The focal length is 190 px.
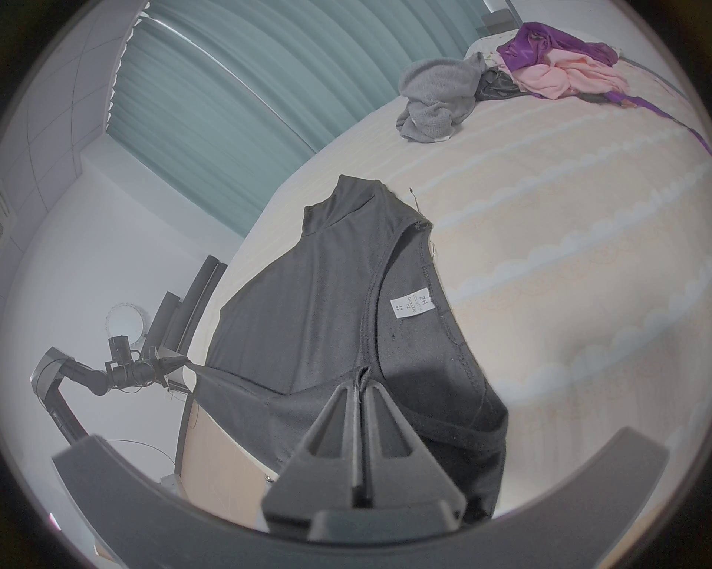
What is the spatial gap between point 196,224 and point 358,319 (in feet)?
8.903

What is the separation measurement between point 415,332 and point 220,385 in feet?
1.092

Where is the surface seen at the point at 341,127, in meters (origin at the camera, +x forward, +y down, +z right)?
(1.203, -1.185, -0.108)

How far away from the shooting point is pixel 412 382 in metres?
0.119

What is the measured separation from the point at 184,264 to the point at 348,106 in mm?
2327

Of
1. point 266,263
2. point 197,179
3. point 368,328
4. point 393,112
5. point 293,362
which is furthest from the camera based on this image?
point 197,179

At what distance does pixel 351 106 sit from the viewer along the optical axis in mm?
1069

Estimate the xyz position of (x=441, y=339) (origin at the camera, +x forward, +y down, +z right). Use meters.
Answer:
(0.124, 0.039, 0.060)

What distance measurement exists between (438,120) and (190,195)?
2.781 m

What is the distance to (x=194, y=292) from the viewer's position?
1742 millimetres

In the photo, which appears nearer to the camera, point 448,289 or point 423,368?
point 423,368

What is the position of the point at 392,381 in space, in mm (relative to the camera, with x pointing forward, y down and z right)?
(129, 71, 27)

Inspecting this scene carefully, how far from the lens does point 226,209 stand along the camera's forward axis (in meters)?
2.004

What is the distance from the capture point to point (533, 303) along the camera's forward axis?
9.6 centimetres

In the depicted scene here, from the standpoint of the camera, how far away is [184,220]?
1.758 m

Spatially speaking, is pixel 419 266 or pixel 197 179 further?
pixel 197 179

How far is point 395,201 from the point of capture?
21.7 centimetres

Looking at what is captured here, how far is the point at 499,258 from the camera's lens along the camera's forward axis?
0.124 m

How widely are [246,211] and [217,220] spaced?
1.766ft

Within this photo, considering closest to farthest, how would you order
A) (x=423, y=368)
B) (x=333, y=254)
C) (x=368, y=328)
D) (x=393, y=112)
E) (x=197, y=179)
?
(x=423, y=368)
(x=368, y=328)
(x=333, y=254)
(x=393, y=112)
(x=197, y=179)

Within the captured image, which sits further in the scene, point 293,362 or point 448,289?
point 293,362

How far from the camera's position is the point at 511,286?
11.0 centimetres

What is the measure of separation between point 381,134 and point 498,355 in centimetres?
60.4
